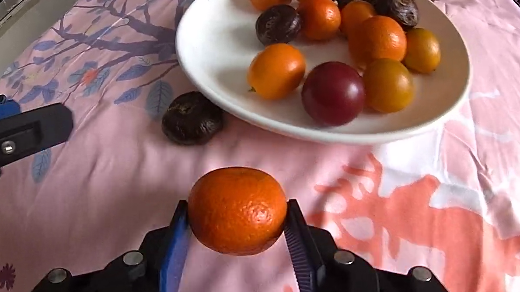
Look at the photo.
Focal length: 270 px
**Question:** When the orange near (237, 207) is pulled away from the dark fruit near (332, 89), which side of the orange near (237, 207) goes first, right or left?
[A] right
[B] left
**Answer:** [B] left

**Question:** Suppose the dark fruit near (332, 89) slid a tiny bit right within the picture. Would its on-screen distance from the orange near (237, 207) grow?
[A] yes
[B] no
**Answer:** [A] yes

